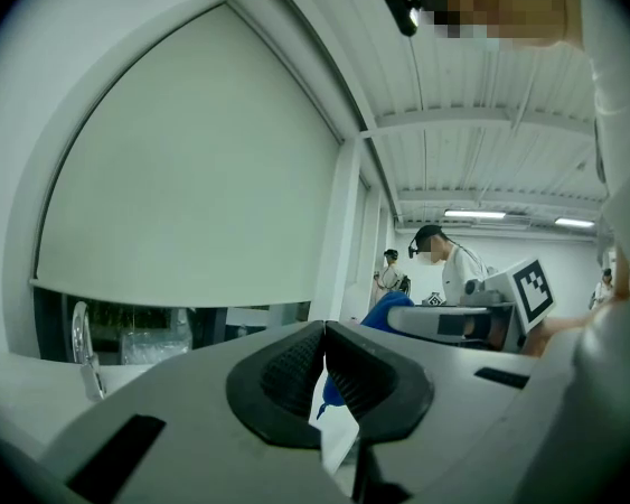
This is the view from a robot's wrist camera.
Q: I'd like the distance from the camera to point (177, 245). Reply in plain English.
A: From the lens, point (177, 245) is about 53 cm away.
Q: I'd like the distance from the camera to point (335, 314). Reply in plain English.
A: From the lens, point (335, 314) is about 137 cm away.
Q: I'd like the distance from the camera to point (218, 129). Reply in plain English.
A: From the lens, point (218, 129) is about 58 cm away.
